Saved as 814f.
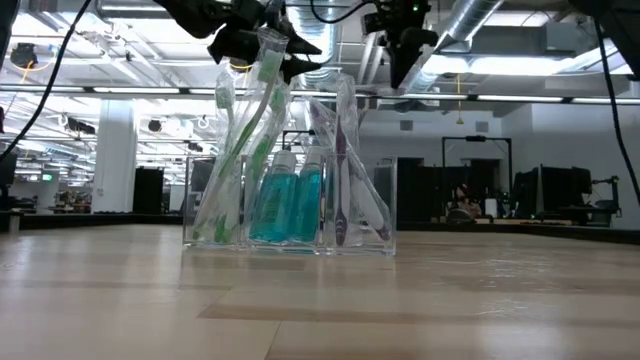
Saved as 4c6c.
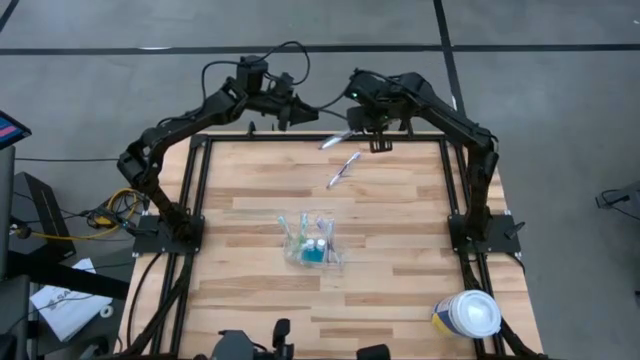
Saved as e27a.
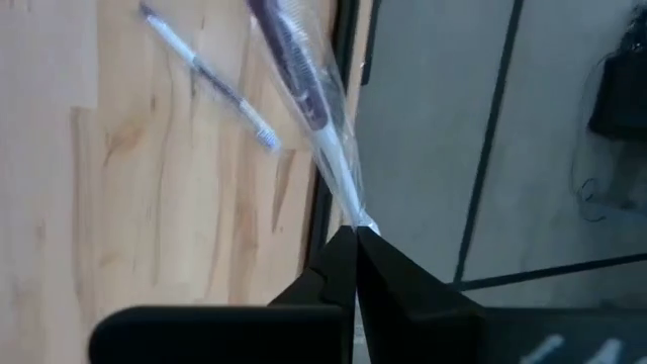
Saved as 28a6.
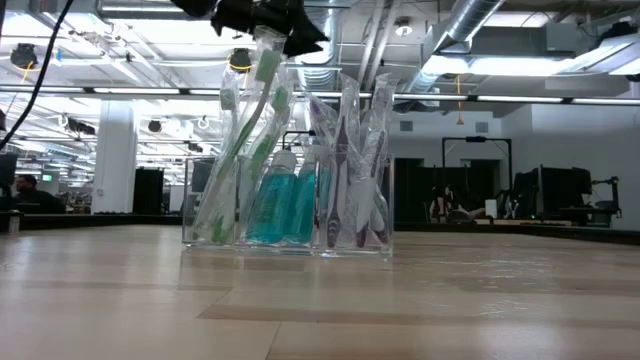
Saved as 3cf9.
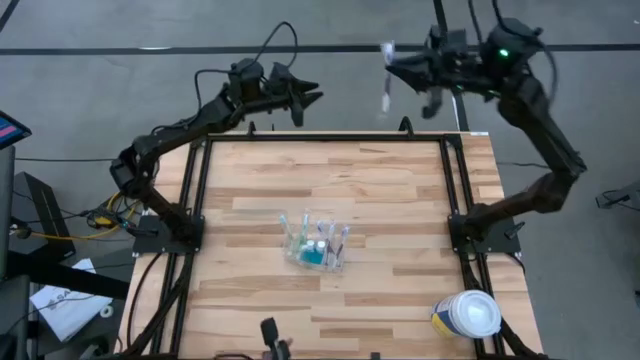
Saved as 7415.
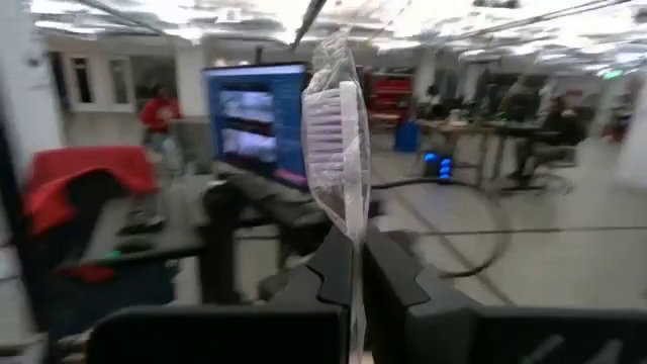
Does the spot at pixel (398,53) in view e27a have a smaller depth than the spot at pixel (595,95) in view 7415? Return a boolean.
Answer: true
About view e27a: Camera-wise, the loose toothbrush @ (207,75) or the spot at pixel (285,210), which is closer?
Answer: the loose toothbrush @ (207,75)
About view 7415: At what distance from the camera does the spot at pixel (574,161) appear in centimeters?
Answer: 478.7 cm
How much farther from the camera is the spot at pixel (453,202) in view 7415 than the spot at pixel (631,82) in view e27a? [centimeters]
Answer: 232.7 cm
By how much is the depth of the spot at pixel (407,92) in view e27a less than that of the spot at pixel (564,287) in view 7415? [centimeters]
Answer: 115.7 cm
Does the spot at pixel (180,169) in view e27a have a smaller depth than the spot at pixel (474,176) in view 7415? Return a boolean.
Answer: true
